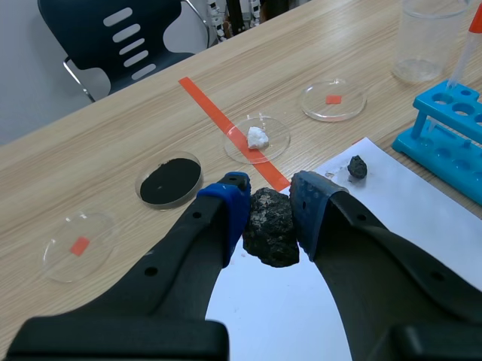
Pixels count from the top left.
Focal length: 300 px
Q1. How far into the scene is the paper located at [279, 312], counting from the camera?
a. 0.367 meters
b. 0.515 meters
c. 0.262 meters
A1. c.

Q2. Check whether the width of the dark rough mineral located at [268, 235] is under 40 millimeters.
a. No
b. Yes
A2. b.

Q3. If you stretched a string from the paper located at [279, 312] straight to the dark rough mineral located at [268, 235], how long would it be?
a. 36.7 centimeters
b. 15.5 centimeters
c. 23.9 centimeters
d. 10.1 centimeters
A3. b.

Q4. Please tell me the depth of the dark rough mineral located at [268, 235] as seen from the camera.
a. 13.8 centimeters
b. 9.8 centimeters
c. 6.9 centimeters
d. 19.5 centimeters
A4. a.

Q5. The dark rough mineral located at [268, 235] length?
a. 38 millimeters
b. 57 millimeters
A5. a.

